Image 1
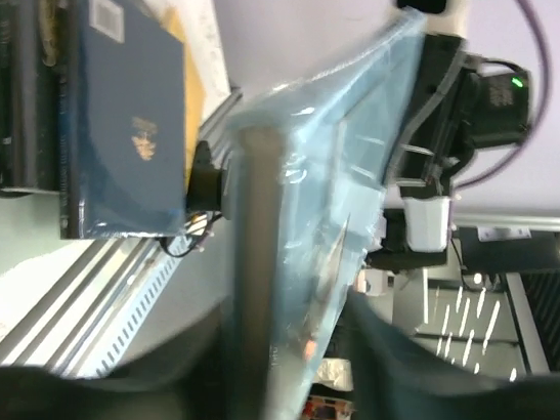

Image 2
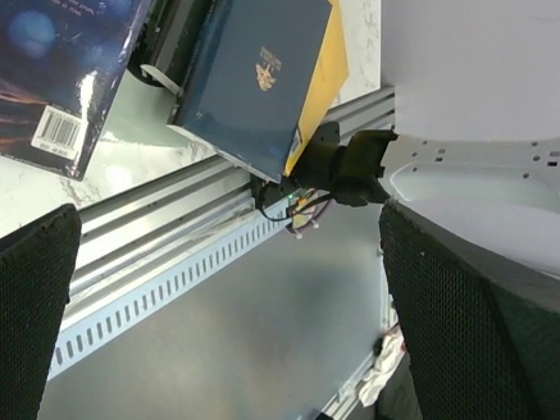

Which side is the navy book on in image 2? left
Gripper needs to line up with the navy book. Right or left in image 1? left
